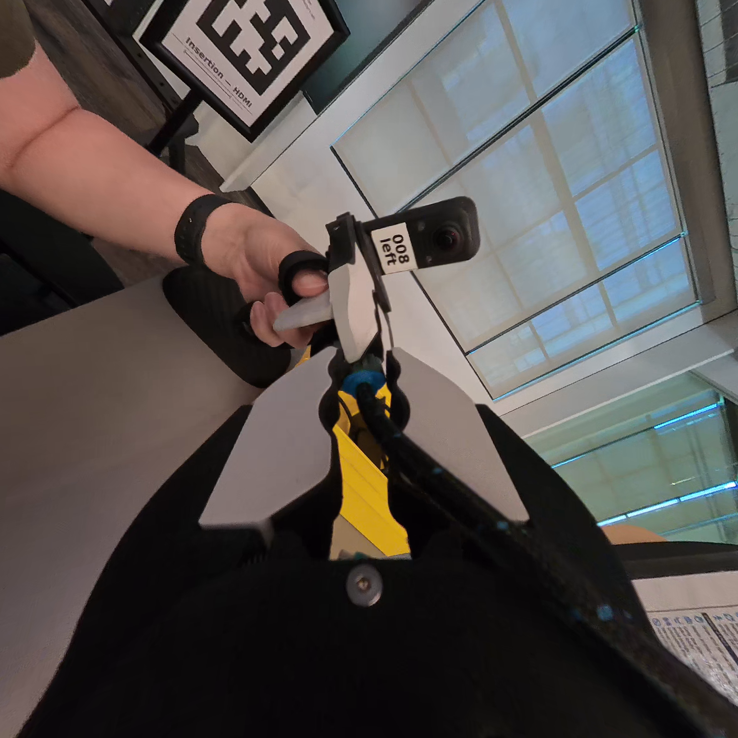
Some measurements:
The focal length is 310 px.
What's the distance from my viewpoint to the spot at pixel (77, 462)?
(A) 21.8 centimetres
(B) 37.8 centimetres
(A) 21.8 centimetres
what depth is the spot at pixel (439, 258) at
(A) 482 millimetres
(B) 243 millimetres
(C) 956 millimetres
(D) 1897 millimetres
(B) 243 millimetres
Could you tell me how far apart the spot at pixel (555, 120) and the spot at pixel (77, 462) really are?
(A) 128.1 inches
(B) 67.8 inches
(A) 128.1 inches
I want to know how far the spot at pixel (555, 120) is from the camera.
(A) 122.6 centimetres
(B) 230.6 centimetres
(B) 230.6 centimetres
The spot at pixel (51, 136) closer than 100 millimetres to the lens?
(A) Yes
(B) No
(B) No
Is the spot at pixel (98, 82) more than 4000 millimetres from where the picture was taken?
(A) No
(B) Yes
(A) No
